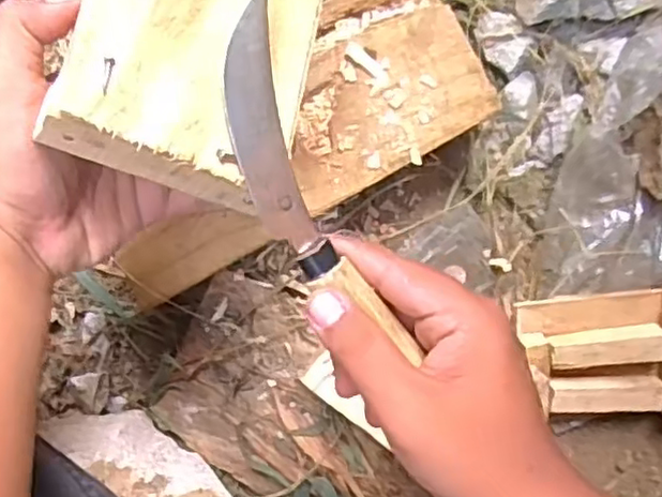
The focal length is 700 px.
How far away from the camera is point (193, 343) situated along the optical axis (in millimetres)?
498

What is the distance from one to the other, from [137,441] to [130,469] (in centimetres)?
2.5

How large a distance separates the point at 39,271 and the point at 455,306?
18.7 centimetres

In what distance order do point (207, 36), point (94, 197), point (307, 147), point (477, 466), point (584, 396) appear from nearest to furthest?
point (477, 466), point (207, 36), point (94, 197), point (307, 147), point (584, 396)

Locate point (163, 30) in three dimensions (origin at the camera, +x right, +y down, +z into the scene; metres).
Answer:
(-0.071, -0.091, 0.295)

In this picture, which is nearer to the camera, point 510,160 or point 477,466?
point 477,466

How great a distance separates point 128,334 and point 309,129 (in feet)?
0.65

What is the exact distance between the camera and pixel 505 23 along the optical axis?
54.1 cm

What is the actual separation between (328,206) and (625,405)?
0.880 feet

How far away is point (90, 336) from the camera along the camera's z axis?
504mm

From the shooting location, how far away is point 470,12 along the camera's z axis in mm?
533

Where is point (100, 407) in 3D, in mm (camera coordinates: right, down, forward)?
(-169, 116, 492)

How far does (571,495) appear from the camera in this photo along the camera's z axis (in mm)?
283

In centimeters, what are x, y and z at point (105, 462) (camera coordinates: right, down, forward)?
(-14.3, 13.6, 42.4)

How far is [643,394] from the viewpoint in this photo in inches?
21.35

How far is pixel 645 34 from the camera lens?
539 mm

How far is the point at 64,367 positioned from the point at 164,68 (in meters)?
0.30

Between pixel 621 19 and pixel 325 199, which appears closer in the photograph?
pixel 325 199

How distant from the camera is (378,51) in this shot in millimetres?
471

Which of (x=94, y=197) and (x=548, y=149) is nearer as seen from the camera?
(x=94, y=197)

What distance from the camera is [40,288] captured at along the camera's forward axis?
312mm

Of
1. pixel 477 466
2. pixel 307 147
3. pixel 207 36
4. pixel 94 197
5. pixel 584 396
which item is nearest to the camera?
pixel 477 466

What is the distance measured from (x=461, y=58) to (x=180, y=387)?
293mm
